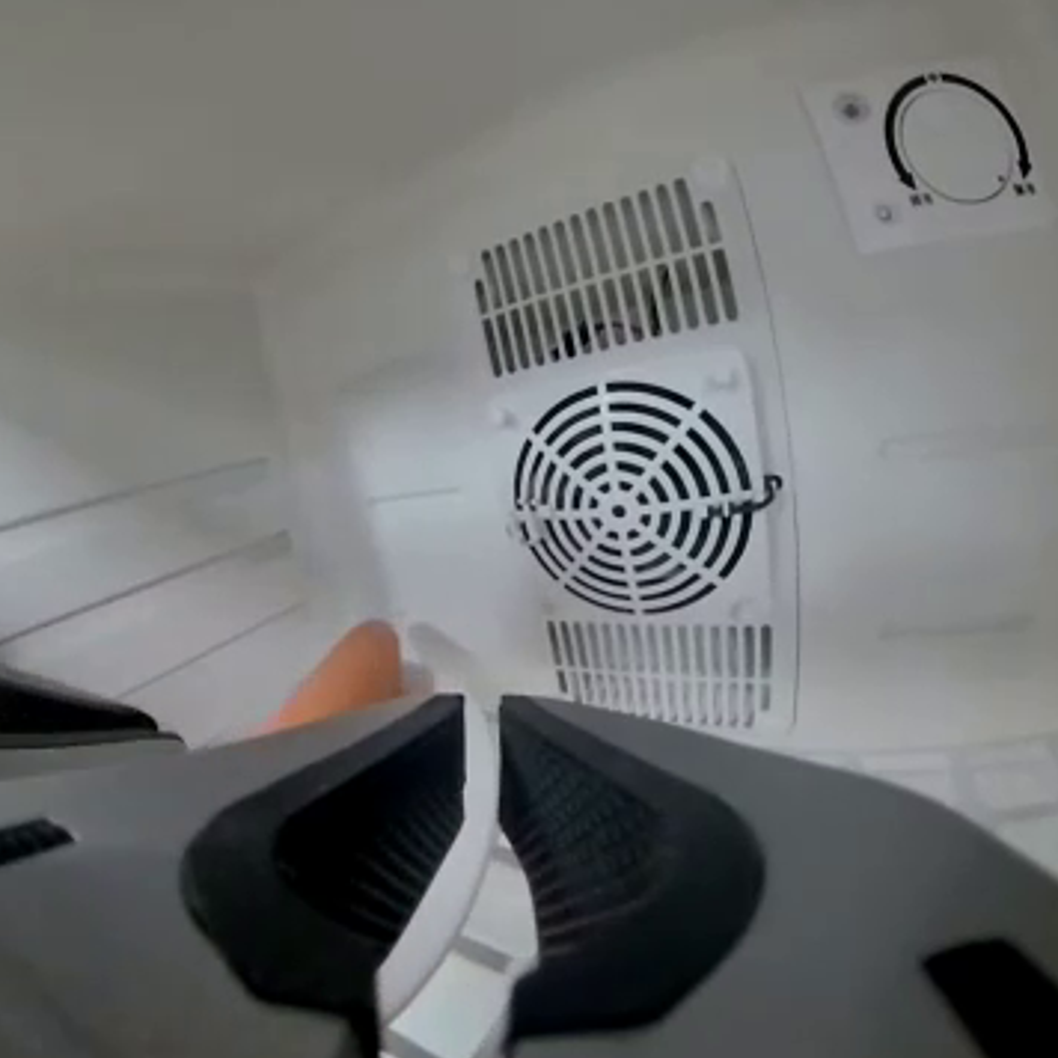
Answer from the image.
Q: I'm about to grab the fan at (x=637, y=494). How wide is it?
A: 8.1 cm
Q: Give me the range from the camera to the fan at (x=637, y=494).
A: 13.8 cm
